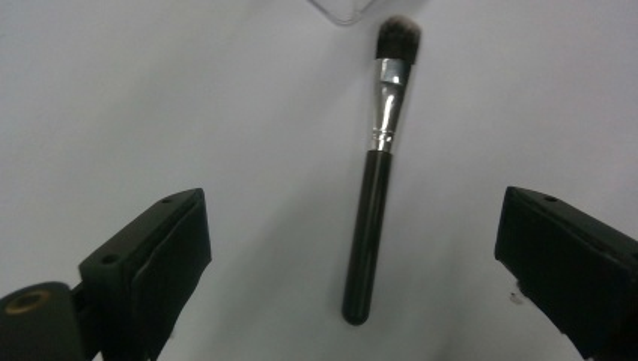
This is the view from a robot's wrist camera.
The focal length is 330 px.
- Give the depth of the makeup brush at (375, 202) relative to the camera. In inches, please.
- Estimated at 5.6in.
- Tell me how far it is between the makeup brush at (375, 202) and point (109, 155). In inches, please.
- Just about 5.1in.
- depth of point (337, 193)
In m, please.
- I'd say 0.151m.
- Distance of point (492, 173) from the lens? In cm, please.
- Roughly 14.9cm.
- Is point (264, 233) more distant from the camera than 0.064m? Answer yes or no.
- Yes.
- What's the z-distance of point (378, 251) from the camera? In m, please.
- It's about 0.144m away.
